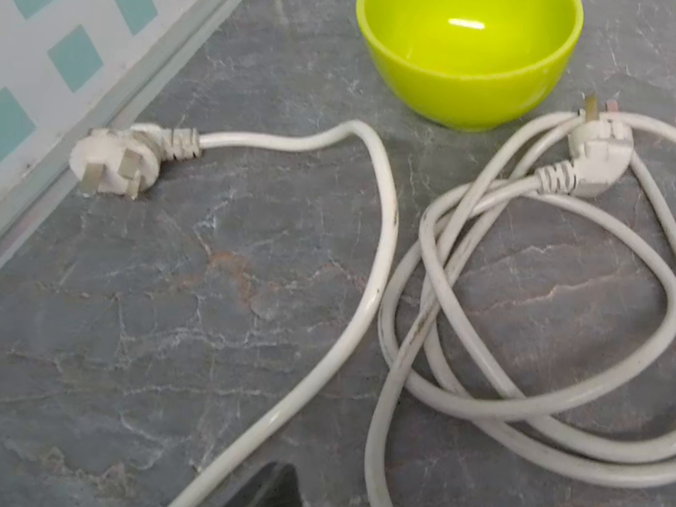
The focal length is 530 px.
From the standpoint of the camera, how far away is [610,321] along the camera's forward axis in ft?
0.67

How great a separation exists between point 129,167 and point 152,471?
4.69 inches

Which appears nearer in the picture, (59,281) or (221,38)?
(59,281)

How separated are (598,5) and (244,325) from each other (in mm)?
293

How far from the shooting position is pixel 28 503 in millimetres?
217

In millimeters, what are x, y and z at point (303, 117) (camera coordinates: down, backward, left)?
(-69, -298, 15)

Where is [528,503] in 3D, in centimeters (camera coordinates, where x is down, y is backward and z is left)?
(8.0, -18.0, -6.5)

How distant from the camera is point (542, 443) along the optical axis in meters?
0.18

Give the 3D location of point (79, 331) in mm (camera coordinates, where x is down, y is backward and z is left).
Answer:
(26, -249, 92)

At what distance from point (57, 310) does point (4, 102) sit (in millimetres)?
151

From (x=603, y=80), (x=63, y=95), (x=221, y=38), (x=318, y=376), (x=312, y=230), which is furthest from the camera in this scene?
(x=63, y=95)

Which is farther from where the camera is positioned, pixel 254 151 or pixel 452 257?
pixel 254 151

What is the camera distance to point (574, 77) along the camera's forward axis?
288 millimetres

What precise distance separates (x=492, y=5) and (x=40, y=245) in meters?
0.23

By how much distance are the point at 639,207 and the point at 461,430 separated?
0.434 ft

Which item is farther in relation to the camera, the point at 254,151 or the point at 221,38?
the point at 221,38

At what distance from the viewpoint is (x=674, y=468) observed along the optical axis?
16.7 centimetres

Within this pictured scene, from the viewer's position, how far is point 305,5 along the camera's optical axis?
0.36 meters

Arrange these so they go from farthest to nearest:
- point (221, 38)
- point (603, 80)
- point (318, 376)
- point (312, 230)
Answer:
point (221, 38) > point (603, 80) > point (312, 230) > point (318, 376)

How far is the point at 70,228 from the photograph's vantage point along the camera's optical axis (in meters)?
0.28

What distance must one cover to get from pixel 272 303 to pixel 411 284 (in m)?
0.06

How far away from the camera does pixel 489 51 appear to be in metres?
0.28

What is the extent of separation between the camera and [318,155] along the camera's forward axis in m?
0.28
